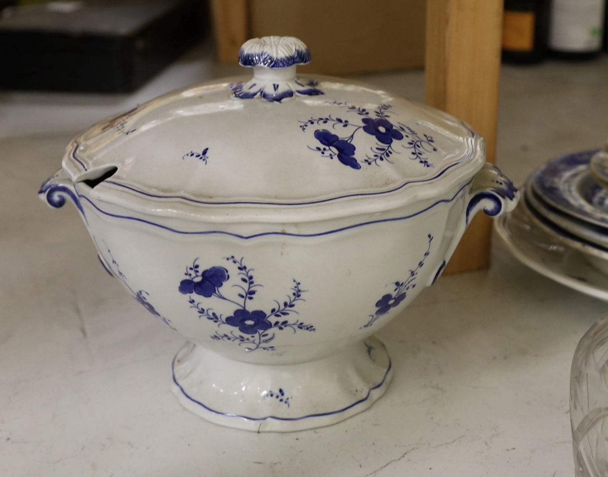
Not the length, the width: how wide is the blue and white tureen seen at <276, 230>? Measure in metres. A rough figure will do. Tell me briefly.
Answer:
About 0.33 m, judging by the image.
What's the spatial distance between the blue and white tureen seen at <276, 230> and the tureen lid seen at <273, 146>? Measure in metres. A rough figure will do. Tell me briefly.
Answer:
0.07 m
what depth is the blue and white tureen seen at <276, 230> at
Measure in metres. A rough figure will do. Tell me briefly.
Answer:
Maybe 0.69 m.
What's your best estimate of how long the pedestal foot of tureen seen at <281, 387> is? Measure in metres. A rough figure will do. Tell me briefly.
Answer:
Looks like 0.17 m.
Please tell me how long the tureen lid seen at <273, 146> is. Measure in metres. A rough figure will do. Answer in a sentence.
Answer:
That's around 0.29 m.
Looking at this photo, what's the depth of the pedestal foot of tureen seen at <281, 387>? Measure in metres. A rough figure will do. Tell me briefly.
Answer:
About 0.83 m.
